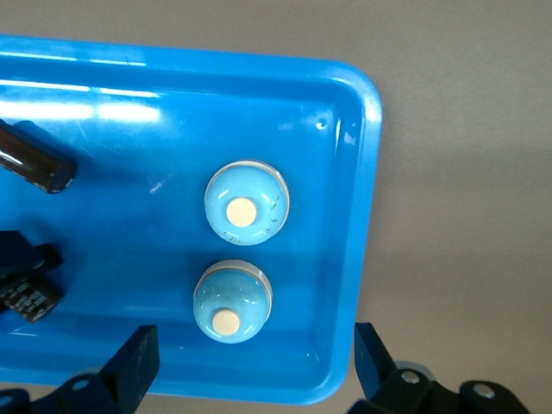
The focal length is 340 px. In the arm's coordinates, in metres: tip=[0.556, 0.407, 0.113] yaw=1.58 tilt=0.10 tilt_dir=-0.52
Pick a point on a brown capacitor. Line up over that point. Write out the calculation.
Brown capacitor: pixel (43, 166)
Where the gripper would land: (270, 253)
Gap right in the image ≈ -0.161 m
Gap up in the image ≈ 0.074 m
Image right, in the arm's axes = (cos(yaw), sin(yaw)) = (cos(1.58), sin(1.58)) = (-0.009, 1.000)
Image up, in the arm's axes = (-sin(yaw), cos(yaw)) = (-1.000, -0.009)
Move = gap right × image right + gap up × image up = -0.161 × (-0.009, 1.000) + 0.074 × (-1.000, -0.009) = (-0.073, -0.162) m
New position = tip + move = (0.556, 0.407) + (-0.073, -0.162) = (0.483, 0.245) m
Distance to move = √((-0.073)² + (-0.162)²) = 0.178 m
Lined up before the move (within 0.02 m)? 0.178 ≥ 0.02, so no
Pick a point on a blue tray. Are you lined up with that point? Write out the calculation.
Blue tray: pixel (150, 120)
Where the gripper would land: (270, 253)
Gap right in the image ≈ -0.090 m
Gap up in the image ≈ 0.107 m
Image right, in the arm's axes = (cos(yaw), sin(yaw)) = (cos(1.58), sin(1.58)) = (-0.009, 1.000)
Image up, in the arm's axes = (-sin(yaw), cos(yaw)) = (-1.000, -0.009)
Move = gap right × image right + gap up × image up = -0.090 × (-0.009, 1.000) + 0.107 × (-1.000, -0.009) = (-0.106, -0.091) m
New position = tip + move = (0.556, 0.407) + (-0.106, -0.091) = (0.450, 0.316) m
Distance to move = √((-0.106)² + (-0.091)²) = 0.140 m
Lined up (within 0.02 m)? 0.140 ≥ 0.02, so no
